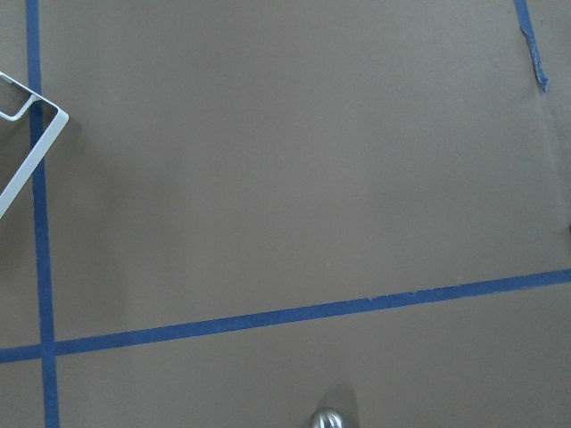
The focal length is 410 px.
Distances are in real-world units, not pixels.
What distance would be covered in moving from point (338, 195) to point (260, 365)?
13.7 cm

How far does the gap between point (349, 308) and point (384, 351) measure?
40 mm

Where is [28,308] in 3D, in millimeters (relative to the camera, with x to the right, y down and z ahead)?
(-186, 67, 299)

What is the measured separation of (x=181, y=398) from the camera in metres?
0.29

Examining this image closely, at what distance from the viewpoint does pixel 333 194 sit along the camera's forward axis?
1.042 feet

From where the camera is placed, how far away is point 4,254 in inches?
11.96

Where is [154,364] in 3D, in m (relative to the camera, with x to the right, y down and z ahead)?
(-0.093, 0.105, 0.296)

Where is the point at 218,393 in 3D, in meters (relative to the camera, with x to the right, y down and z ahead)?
(-0.048, 0.126, 0.294)

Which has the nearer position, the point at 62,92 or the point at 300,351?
the point at 300,351

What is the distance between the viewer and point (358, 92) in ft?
1.08

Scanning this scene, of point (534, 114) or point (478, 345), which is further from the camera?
point (534, 114)

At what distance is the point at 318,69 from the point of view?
13.08 inches

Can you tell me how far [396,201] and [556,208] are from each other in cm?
12.5

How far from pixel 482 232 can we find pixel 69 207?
312mm

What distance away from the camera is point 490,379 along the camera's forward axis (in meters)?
0.30

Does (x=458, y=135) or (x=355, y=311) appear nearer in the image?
(x=355, y=311)

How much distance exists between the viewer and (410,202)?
0.32 metres

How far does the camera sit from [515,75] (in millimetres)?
337

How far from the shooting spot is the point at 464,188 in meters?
0.32

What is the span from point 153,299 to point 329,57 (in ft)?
0.76
